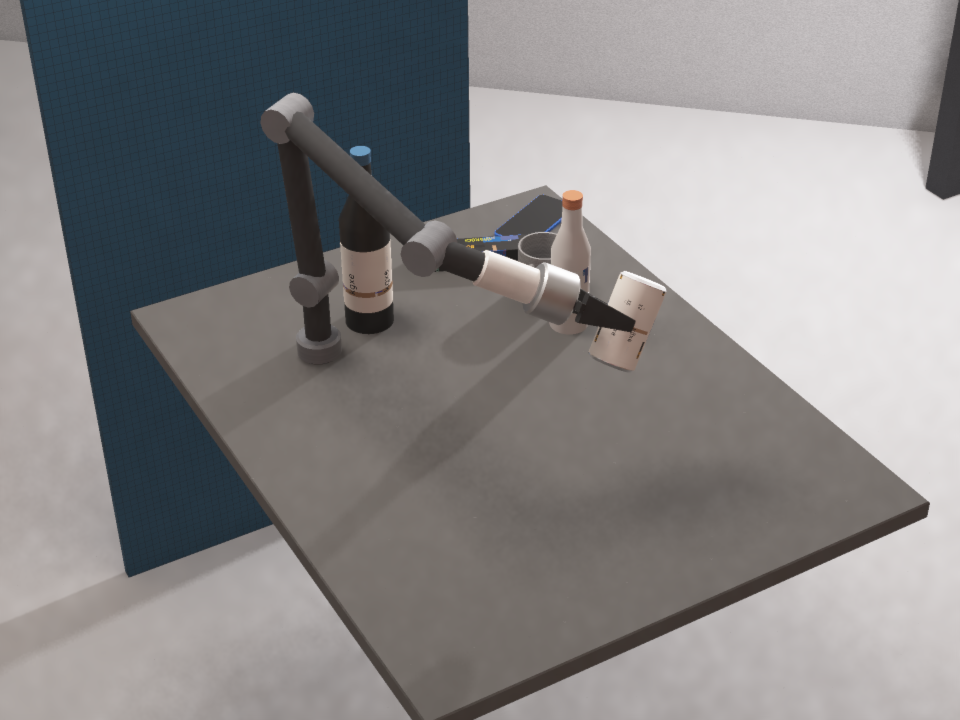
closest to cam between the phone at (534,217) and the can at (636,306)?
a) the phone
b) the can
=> b)
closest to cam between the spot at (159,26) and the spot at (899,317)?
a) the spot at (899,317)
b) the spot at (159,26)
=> b)
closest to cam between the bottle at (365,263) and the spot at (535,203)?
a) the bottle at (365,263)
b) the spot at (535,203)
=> a)
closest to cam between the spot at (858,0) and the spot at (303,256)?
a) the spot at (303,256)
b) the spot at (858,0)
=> a)
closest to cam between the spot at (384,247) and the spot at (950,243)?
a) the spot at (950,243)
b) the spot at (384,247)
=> b)
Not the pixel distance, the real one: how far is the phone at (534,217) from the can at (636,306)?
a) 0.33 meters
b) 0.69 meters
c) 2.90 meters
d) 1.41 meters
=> b)
